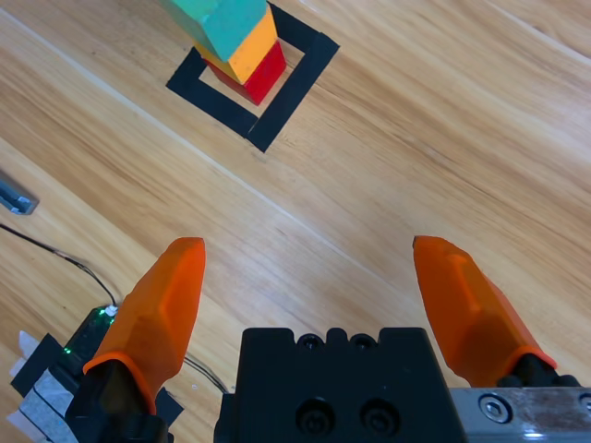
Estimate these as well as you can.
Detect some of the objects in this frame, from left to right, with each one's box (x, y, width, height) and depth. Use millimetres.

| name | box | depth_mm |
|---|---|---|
| gray metal part | [0, 170, 39, 45] | 296 |
| teal block | [160, 0, 107, 62] | 185 |
| yellow block | [195, 6, 83, 78] | 224 |
| red block | [204, 41, 82, 64] | 261 |
| gray metal part | [450, 388, 141, 55] | 72 |

